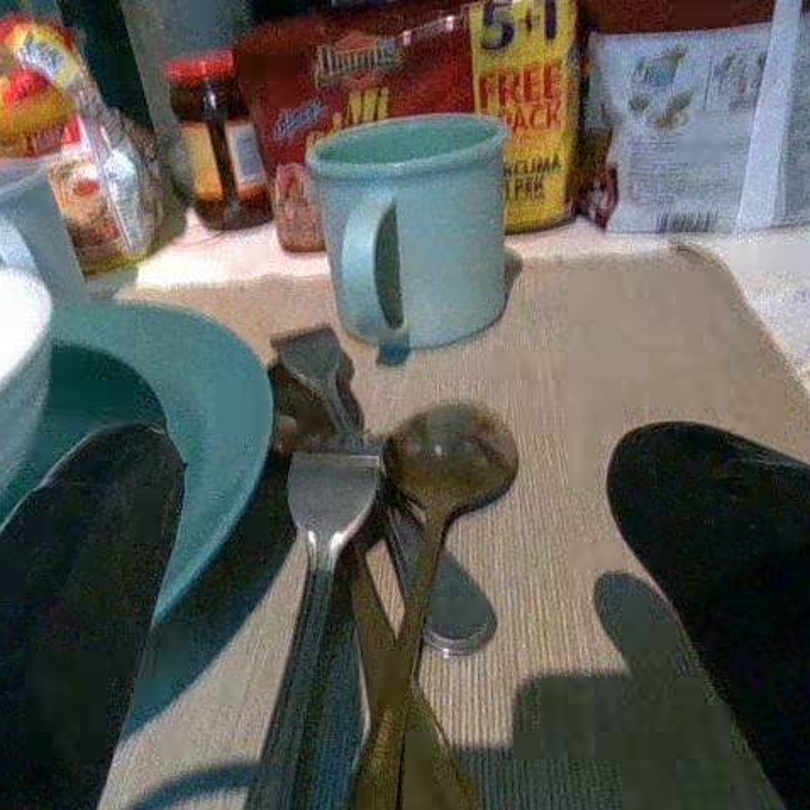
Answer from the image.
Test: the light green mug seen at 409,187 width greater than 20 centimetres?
No.
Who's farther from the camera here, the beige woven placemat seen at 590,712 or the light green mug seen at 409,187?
The light green mug, it's more distant.
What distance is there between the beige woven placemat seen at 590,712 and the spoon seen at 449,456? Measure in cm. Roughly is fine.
Just about 9 centimetres.
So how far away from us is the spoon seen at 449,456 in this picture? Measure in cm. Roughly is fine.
It's roughly 21 centimetres from the lens.
